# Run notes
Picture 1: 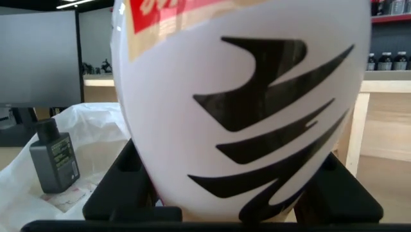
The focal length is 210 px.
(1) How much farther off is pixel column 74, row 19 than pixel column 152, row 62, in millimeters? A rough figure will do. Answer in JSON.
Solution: {"result_mm": 588}
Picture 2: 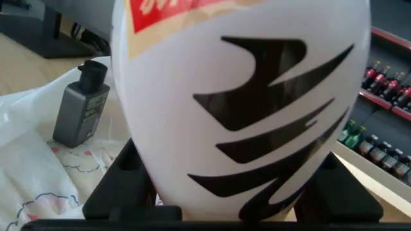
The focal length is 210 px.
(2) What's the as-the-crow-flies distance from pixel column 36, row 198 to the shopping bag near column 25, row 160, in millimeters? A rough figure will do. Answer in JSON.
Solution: {"result_mm": 59}
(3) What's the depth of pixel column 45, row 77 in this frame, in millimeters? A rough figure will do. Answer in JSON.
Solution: {"result_mm": 470}
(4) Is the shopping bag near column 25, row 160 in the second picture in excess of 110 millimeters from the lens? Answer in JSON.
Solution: {"result": true}
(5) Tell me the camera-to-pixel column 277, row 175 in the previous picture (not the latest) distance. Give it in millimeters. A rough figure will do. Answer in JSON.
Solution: {"result_mm": 63}
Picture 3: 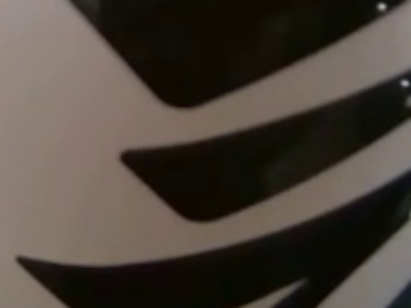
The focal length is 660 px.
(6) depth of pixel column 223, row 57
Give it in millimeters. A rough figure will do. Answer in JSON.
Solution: {"result_mm": 52}
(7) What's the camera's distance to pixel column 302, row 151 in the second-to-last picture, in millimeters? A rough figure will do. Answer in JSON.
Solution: {"result_mm": 60}
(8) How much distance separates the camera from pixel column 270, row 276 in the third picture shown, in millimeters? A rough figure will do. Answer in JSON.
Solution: {"result_mm": 65}
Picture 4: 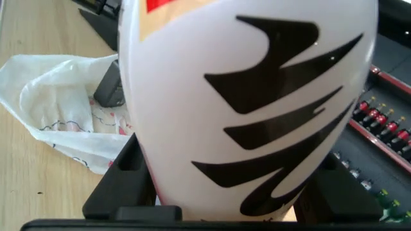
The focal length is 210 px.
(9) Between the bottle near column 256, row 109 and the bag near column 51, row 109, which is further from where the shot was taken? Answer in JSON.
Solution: {"result": "bag"}
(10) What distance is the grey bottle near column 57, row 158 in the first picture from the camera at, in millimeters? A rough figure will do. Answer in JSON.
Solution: {"result_mm": 388}
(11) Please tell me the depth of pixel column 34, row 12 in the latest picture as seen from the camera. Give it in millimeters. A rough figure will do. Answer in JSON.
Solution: {"result_mm": 565}
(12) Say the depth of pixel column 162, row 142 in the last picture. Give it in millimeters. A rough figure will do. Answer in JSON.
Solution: {"result_mm": 61}
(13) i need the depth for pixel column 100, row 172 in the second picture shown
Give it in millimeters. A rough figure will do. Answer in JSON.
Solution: {"result_mm": 319}
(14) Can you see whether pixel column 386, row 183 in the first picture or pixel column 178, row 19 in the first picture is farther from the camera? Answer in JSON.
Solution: {"result": "pixel column 386, row 183 in the first picture"}
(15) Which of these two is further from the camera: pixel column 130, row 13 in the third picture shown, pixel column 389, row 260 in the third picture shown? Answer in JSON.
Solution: {"result": "pixel column 389, row 260 in the third picture shown"}
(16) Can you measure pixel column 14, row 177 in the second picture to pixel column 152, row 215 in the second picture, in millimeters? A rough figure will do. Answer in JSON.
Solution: {"result_mm": 282}
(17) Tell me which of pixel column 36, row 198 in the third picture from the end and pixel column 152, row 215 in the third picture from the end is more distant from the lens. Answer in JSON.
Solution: {"result": "pixel column 36, row 198 in the third picture from the end"}
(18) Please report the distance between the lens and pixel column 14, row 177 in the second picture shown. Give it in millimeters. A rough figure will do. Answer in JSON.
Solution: {"result_mm": 249}
